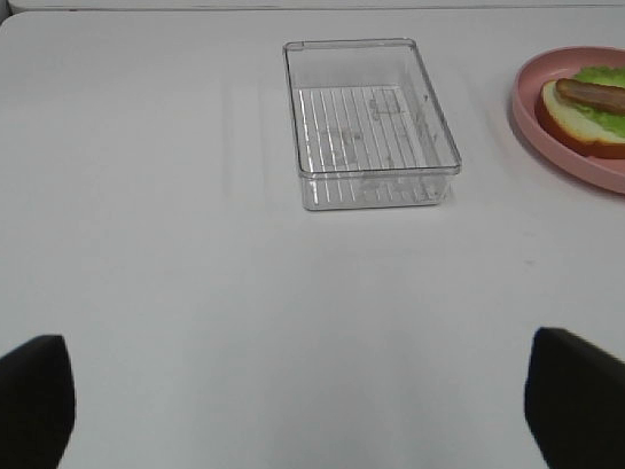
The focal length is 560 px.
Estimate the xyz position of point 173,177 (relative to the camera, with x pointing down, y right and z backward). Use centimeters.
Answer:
(-5.1, -12.4, -50.3)

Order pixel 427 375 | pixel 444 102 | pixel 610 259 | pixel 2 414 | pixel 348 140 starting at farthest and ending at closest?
1. pixel 444 102
2. pixel 348 140
3. pixel 610 259
4. pixel 427 375
5. pixel 2 414

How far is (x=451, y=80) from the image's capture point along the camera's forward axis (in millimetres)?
613

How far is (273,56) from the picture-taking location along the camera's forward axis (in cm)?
63.0

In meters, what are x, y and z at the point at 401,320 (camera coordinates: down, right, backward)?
(0.063, 0.065, -0.418)

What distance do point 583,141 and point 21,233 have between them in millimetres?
491

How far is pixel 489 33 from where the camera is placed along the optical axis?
674 millimetres

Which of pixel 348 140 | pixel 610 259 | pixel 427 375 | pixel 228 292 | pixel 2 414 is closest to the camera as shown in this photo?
pixel 2 414

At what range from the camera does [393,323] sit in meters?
0.416

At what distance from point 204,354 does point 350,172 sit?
0.180m

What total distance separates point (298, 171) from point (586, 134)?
0.270 m

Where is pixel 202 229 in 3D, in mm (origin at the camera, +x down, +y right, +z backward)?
(-4, -91, -466)

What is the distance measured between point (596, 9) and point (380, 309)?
0.542 meters

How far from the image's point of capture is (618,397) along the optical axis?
9.3 centimetres

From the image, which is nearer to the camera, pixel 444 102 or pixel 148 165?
pixel 148 165

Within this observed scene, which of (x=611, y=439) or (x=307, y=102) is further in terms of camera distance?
(x=307, y=102)

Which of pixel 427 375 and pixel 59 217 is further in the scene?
pixel 59 217

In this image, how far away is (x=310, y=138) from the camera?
21.43 inches

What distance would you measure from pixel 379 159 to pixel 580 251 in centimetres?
18.7

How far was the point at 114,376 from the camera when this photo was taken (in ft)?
1.246

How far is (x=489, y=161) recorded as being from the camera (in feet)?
1.755

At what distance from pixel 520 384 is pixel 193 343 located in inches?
8.85

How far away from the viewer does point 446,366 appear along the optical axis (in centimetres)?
39.6
